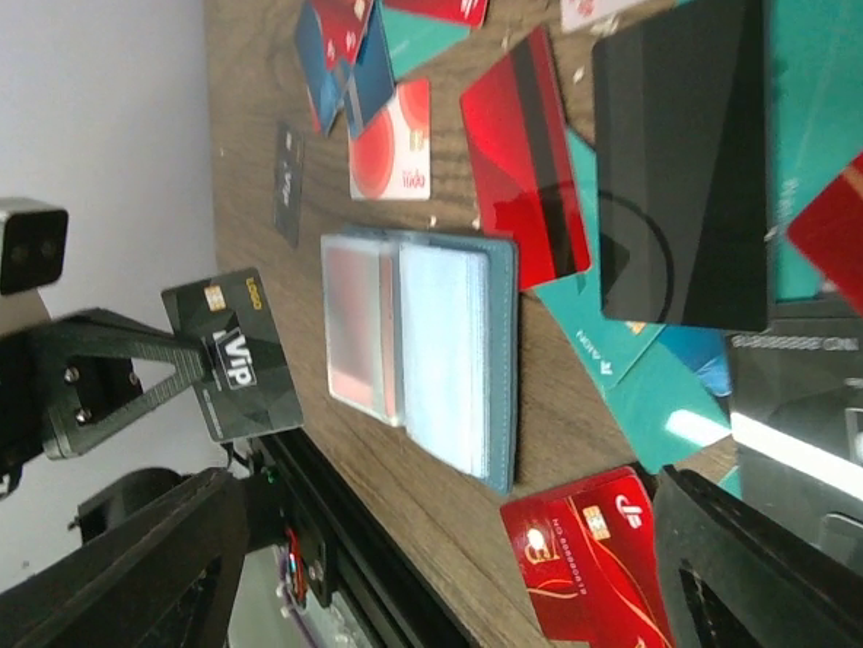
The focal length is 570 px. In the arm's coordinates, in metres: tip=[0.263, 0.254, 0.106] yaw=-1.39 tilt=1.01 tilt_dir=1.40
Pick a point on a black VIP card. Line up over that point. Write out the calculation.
Black VIP card: at (244, 375)
Going straight down, the gripper lands at: (747, 405)
Error right in the picture ≈ -0.216 m
Error up in the picture ≈ -0.032 m (measured in the arm's xy plane; from this camera angle, the point appears above the landing spot)
Picture right, in the arm's axes = (cos(yaw), sin(yaw)) = (cos(-1.39), sin(-1.39)) = (0.180, -0.984)
Picture up, in the arm's axes = (-sin(yaw), cos(yaw)) = (0.984, 0.180)
Move = error right · picture right + error up · picture up = -0.216 · (0.180, -0.984) + (-0.032) · (0.984, 0.180) = (-0.070, 0.207) m
New position = tip + move = (0.263, 0.254) + (-0.070, 0.207) = (0.193, 0.461) m
Distance to move = √((-0.070)² + 0.207²) = 0.219 m
Lined up already (within 0.02 m)? 0.219 ≥ 0.02, so no
